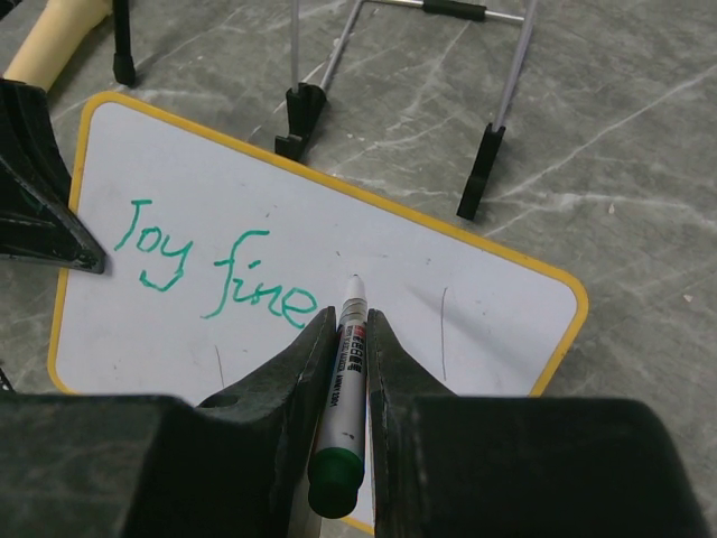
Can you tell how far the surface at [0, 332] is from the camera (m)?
Around 0.395 metres.
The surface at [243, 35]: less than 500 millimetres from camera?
Yes.
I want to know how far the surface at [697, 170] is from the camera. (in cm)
Around 30.7 centimetres.
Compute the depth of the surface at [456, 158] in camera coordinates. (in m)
Around 0.343 metres.
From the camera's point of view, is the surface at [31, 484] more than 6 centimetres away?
No.
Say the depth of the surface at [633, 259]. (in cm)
Around 30.4 centimetres.
